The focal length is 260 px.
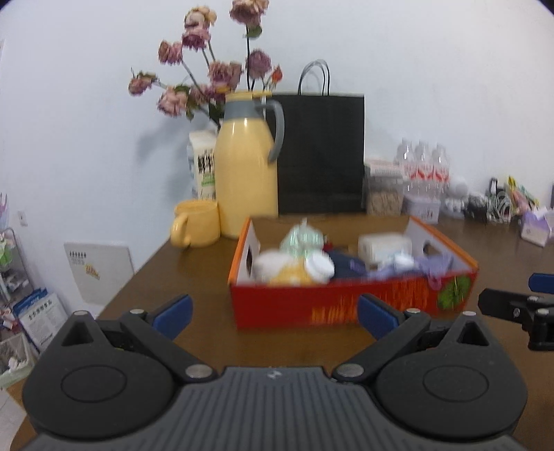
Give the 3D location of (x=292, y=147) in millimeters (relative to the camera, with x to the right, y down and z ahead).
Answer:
(43, -214, 634)

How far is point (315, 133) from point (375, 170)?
0.18 m

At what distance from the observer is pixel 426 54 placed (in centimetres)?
57.5

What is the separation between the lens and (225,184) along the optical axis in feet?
1.73

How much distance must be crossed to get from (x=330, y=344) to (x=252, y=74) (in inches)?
21.71

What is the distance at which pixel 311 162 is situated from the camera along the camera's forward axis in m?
0.64

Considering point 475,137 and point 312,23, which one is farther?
point 475,137

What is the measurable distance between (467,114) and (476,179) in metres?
0.23

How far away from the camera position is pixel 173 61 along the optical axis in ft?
1.62

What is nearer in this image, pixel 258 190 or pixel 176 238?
pixel 176 238

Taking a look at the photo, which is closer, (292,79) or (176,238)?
(176,238)

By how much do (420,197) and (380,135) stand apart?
219 mm

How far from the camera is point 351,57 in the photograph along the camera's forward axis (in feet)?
2.02

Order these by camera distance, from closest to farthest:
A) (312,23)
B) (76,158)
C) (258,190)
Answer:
(258,190)
(312,23)
(76,158)

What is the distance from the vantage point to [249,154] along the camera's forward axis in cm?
50.0

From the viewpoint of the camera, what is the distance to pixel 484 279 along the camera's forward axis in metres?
0.36

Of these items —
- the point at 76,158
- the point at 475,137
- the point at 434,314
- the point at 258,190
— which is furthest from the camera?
the point at 76,158

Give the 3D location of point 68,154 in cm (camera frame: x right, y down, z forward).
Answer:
(-84.6, -31.8, 77.2)

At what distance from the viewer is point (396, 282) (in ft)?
0.87

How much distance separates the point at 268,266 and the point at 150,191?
648mm

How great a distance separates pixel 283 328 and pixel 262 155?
1.135ft

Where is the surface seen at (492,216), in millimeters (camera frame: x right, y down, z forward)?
(748, -54, 658)

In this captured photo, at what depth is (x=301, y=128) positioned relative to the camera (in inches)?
24.23
